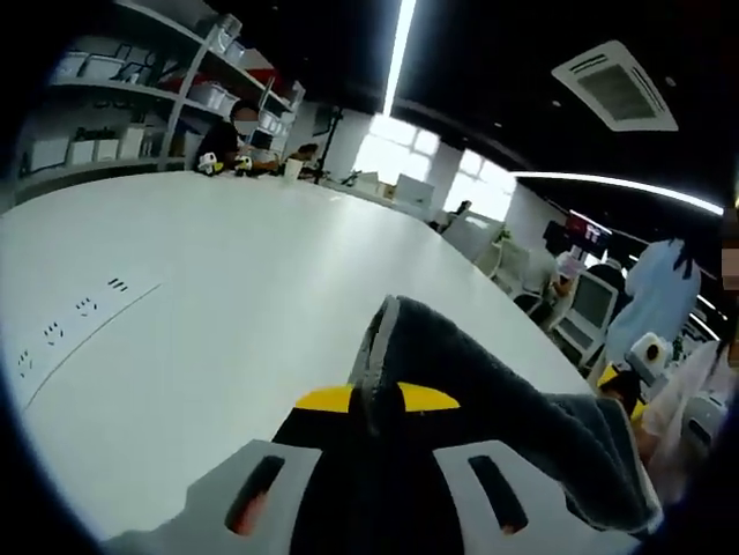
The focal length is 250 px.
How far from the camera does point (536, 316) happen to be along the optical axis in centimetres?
198.8

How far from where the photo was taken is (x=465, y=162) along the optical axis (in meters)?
5.284

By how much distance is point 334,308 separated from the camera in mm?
237

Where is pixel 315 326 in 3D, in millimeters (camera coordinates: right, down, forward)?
(-48, 41, 199)

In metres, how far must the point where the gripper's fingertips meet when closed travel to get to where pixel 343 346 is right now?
0.067

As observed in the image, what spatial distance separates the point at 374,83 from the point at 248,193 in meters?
4.637

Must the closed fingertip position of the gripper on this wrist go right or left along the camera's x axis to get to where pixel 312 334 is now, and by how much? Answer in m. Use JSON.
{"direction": "left", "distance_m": 0.046}

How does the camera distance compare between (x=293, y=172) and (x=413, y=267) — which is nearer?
(x=413, y=267)

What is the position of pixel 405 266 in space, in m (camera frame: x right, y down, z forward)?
(0.061, -0.021, 0.462)

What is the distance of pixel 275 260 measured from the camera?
0.284 metres

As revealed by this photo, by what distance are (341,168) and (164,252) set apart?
5.821 m

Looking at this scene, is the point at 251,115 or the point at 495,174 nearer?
the point at 251,115

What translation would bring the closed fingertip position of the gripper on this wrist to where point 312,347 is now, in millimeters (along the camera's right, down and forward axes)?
(-43, 2, 49)

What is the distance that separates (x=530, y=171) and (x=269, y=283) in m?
6.235

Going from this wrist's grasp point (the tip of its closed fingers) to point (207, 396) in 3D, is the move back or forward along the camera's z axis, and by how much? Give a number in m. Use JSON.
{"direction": "back", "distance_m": 0.026}

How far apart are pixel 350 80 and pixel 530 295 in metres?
4.830

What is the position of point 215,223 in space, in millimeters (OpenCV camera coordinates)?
(-249, -84, 322)

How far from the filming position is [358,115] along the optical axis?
16.375 ft

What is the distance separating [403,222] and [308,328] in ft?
3.377

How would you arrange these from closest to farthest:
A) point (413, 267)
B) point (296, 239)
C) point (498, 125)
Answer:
1. point (296, 239)
2. point (413, 267)
3. point (498, 125)

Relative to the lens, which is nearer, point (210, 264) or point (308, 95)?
point (210, 264)

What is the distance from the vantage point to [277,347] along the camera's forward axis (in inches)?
6.23

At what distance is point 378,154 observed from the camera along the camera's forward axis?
5296 mm

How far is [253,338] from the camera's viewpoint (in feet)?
0.512

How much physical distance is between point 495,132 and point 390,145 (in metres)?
2.471

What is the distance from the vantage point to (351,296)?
27.1 cm

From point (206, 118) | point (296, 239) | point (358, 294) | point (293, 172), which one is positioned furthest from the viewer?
point (206, 118)
